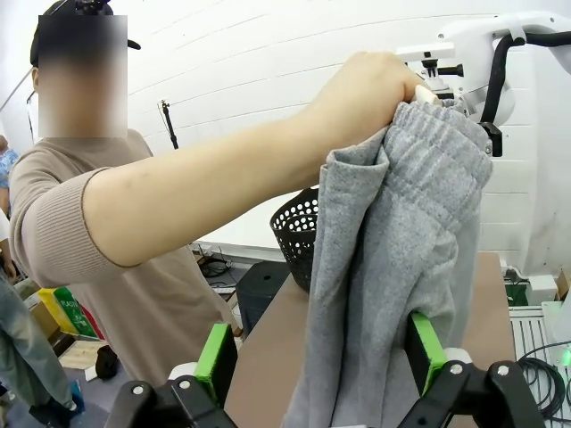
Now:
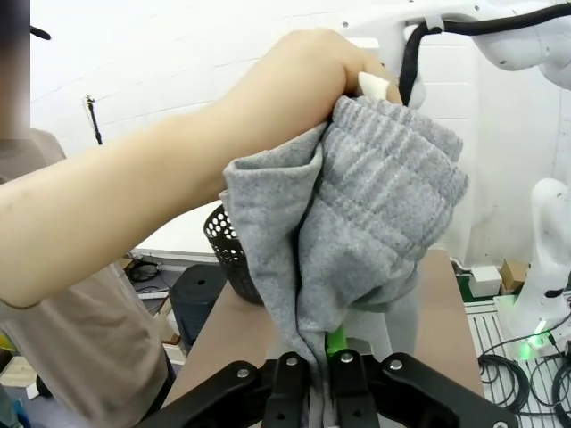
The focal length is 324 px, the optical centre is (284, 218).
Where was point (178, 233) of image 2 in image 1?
[248, 229]
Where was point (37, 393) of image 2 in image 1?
[95, 375]
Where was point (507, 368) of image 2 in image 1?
[546, 373]
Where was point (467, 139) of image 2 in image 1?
[528, 143]
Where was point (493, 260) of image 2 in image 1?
[551, 270]
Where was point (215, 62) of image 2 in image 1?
[284, 70]
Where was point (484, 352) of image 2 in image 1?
[525, 354]
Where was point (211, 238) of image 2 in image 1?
[277, 231]
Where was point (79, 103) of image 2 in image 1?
[154, 107]
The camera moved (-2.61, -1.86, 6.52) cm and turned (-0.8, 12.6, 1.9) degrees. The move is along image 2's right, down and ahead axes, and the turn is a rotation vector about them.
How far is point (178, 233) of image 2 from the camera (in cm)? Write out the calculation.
In image 1: (248, 229)
Lens distortion: small
Without the rotation = (248, 229) rotated by (0.8, -12.6, -1.9) degrees = (173, 227)
Parallax in y = 227 - 233 = -6 px, too small to triangulate
Depth ≈ 108.7 cm
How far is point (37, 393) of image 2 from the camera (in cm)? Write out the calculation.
In image 1: (95, 375)
Lens distortion: too large to triangulate
Depth ≈ 131.7 cm
